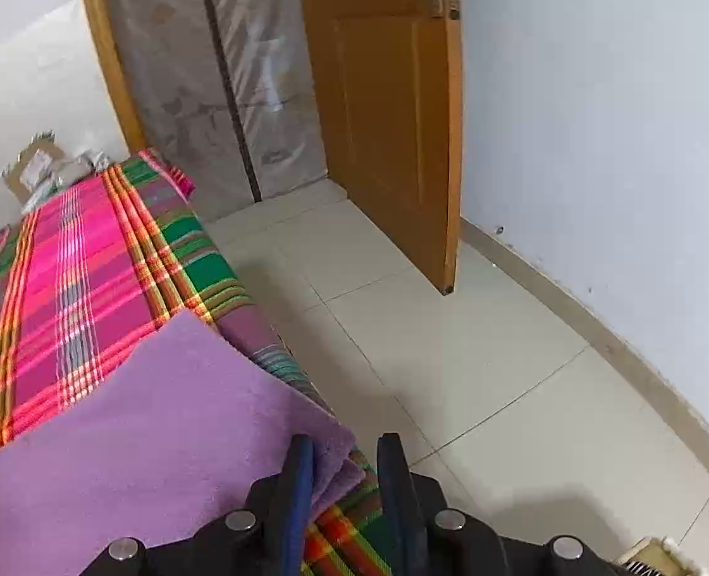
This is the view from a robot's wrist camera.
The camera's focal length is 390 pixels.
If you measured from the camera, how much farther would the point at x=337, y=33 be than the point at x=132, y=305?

98.8 centimetres.

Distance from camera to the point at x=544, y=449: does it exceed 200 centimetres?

No.

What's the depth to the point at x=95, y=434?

12.4 centimetres.

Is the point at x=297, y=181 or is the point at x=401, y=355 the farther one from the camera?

The point at x=297, y=181.

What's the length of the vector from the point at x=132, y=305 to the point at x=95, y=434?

11.2 centimetres.

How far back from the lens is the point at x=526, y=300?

118.0 centimetres.

